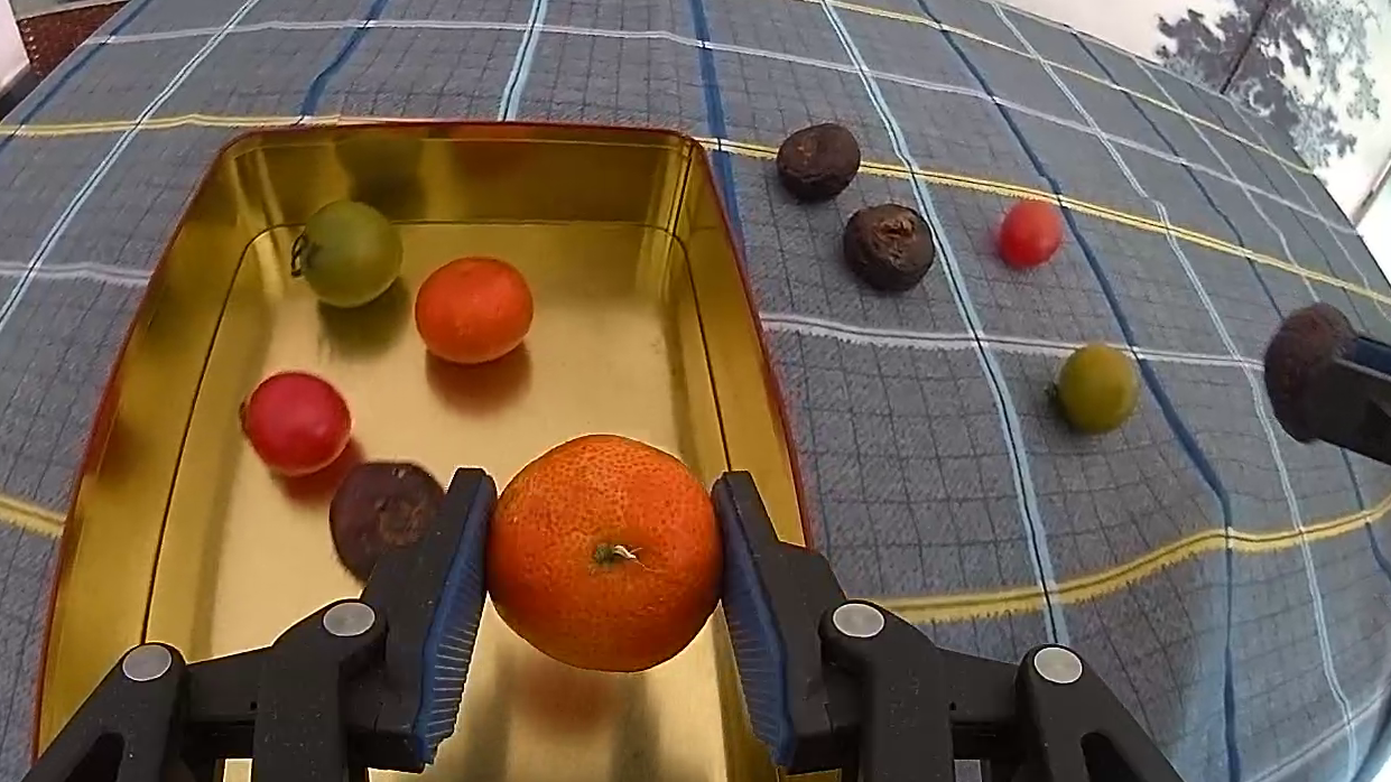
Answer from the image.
Measured horizontally, which side edge of the photo is a longer distance from the red fruit at pixel (294, 417): right or left?
right
Suppose the green fruit at pixel (350, 254) is pushed on its left side, camera view. Does it slide toward the dark brown fruit at pixel (891, 250)?
yes
Starting a slow downward pan at the top of the picture, which would a viewer see before the other: the red fruit at pixel (294, 417) or the dark brown fruit at pixel (891, 250)?
the dark brown fruit
If the dark brown fruit at pixel (891, 250) is going to bump into the red fruit at pixel (294, 417) by moving sideways, it has to move which way in the picture, right or left?
left
Should someone behind the camera, looking the same way, grab the green fruit at pixel (350, 254) with their left or right hand if they want to reach across their body?
right
